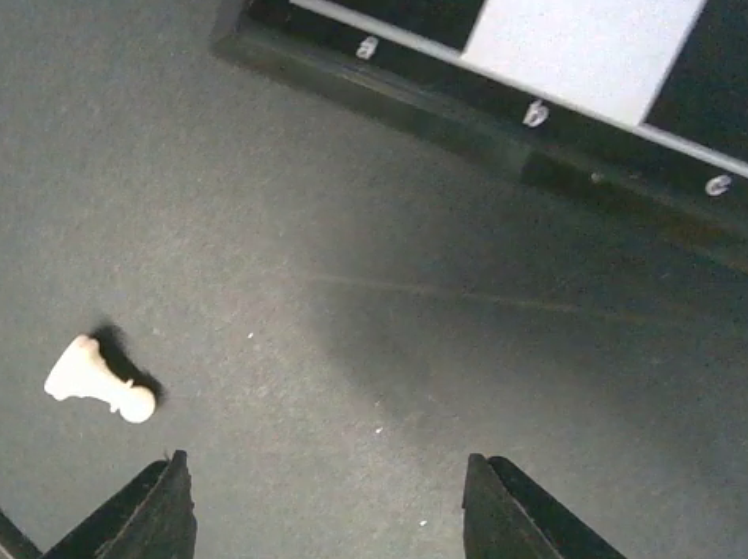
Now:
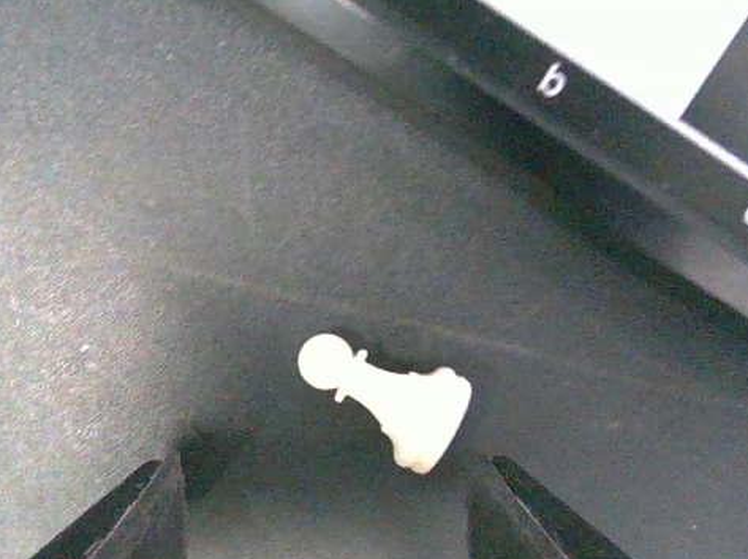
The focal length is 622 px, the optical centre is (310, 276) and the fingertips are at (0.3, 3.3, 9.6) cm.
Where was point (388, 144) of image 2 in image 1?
[438, 169]
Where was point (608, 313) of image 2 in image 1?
[630, 272]
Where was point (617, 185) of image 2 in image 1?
[603, 179]
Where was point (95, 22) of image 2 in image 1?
[230, 120]
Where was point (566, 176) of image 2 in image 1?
[567, 176]
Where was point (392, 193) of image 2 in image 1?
[450, 203]
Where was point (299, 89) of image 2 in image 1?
[367, 143]
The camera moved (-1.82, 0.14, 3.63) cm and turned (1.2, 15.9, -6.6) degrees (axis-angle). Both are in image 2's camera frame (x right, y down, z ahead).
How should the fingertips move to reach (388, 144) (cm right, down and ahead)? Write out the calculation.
Match in image 1: (438, 169)
Lens distortion: small
Corrected for the turn = (438, 169) rotated by (-1.2, -15.9, 6.6) degrees = (274, 190)
Parallax in x = 274 − 388 = -114 px
Pixels from centre = 274 − 310 = -36 px
Depth = (focal length × move right − pixels from centre × move ahead) / parallax = (622 × (-1.82) − (-36) × 3.63) / (-114) = (-1132.04 − (-130.68)) / (-114) = -1001.36 / (-114) = 8.8 cm
Right of the camera = (x − centre x) × depth / focal length = (388 − 310) × 8.8 / 622 = 1.1 cm
Down from the camera = (y − centre y) × depth / focal length = (144 − 276) × 8.8 / 622 = -1.9 cm
Offset = (right, down, depth) − fingertips = (1.1, -1.9, 8.8) − (0.3, 3.3, 9.6) = (0.8, -5.2, -0.8) cm
Would closing now pinch that exact spot? no
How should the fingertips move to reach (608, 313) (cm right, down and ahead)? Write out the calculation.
Match in image 1: (630, 272)
Lens distortion: small
Corrected for the turn = (630, 272) rotated by (-1.2, -15.9, 6.6) degrees = (433, 309)
Parallax in x = 433 − 608 = -175 px
Pixels from centre = 433 − 310 = 123 px
Depth = (focal length × move right − pixels from centre × move ahead) / parallax = (622 × (-1.82) − 123 × 3.63) / (-175) = (-1132.04 − 446.49) / (-175) = -1578.53 / (-175) = 9.0 cm
Right of the camera = (x − centre x) × depth / focal length = (608 − 310) × 9.0 / 622 = 4.3 cm
Down from the camera = (y − centre y) × depth / focal length = (313 − 276) × 9.0 / 622 = 0.5 cm
Offset = (right, down, depth) − fingertips = (4.3, 0.5, 9.0) − (0.3, 3.3, 9.6) = (4.0, -2.8, -0.6) cm
Would closing now pinch that exact spot? no
